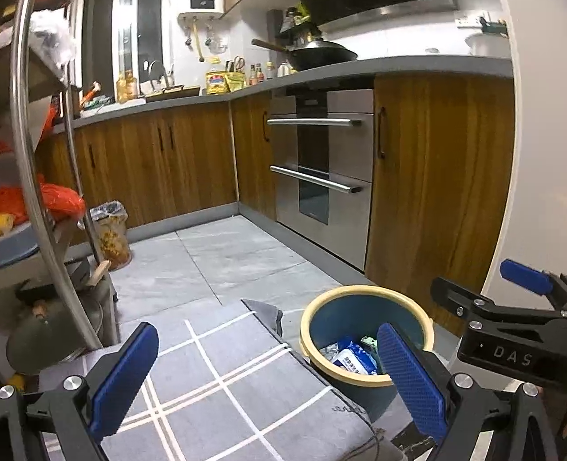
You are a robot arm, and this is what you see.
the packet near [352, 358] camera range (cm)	55.5
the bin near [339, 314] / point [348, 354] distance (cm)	9.8
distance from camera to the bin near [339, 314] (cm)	58.5
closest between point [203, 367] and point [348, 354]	point [203, 367]
